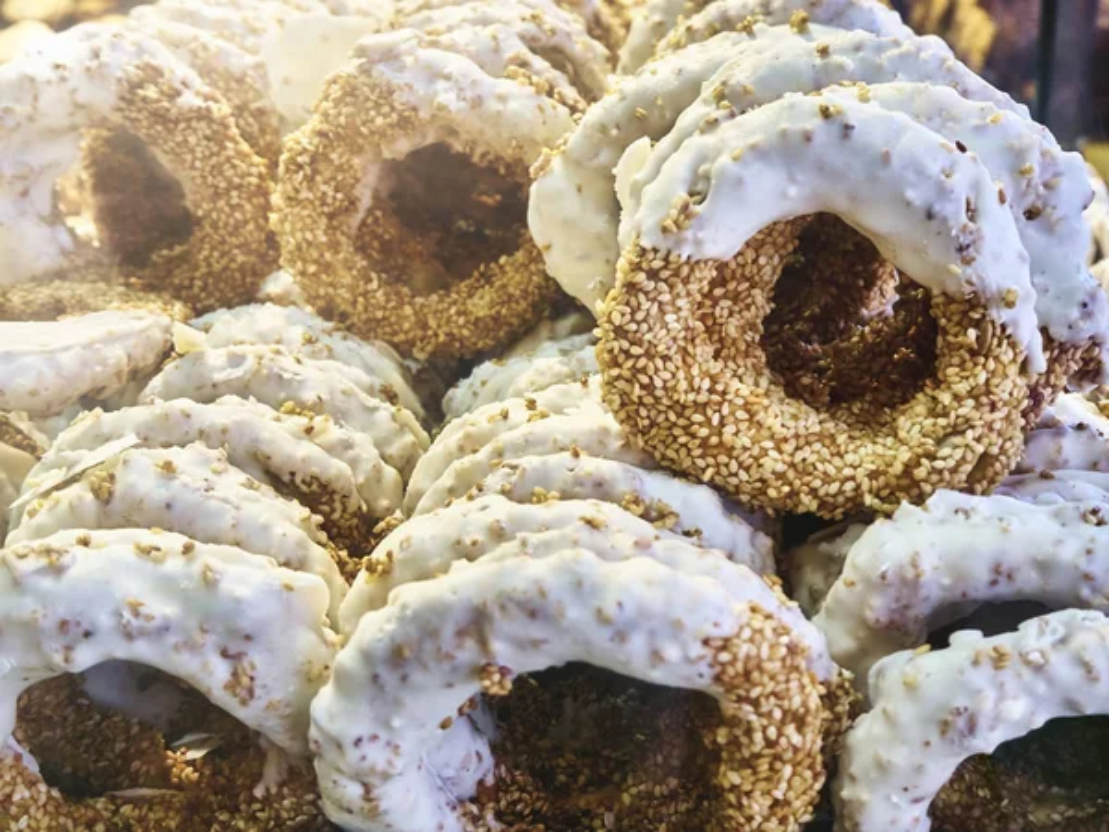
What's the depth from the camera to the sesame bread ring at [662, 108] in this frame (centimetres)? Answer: 33.7 centimetres or so.
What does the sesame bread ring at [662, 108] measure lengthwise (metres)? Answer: It measures roughly 0.088 metres.
